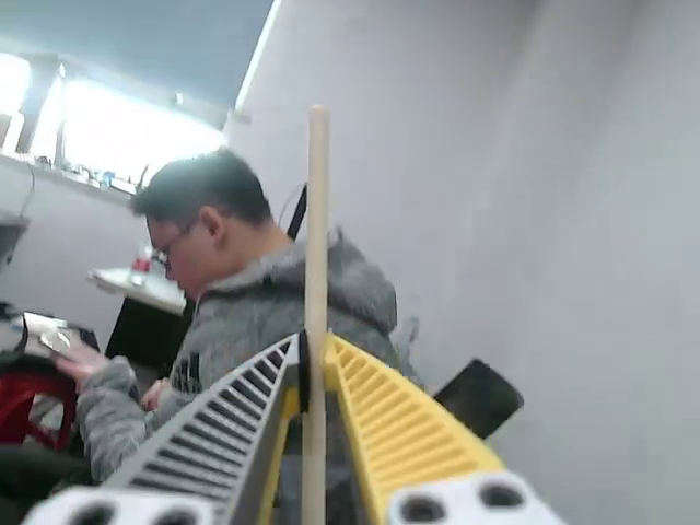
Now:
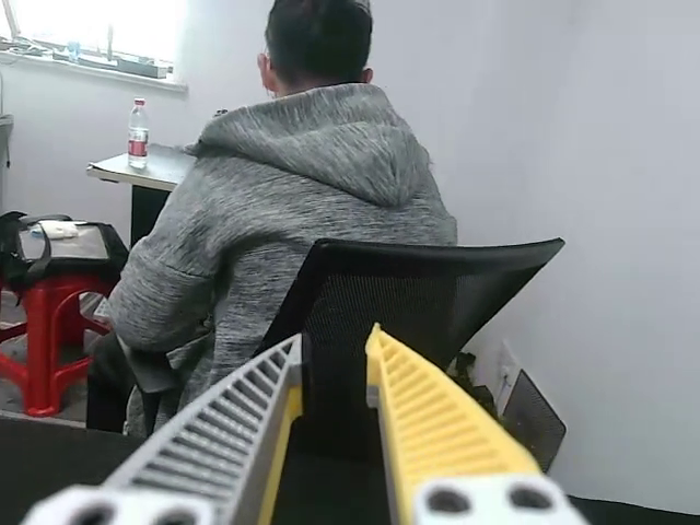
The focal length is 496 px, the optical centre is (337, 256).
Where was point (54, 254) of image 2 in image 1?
[27, 350]
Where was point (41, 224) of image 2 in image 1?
[24, 318]
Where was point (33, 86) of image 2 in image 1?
[59, 194]
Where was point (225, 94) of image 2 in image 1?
hidden
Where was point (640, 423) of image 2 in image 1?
out of view
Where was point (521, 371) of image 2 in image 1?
out of view
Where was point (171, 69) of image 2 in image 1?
hidden
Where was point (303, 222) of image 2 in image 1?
hidden
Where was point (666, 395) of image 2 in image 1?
out of view
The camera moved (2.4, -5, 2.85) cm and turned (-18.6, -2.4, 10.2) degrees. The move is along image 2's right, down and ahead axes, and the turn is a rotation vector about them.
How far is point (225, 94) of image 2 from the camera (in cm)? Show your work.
Same point in image 1: hidden, so can't triangulate
Depth by eye ~ 186.5 cm
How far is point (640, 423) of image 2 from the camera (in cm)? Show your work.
Same point in image 1: out of view, so can't triangulate
Depth by eye ~ 112.1 cm
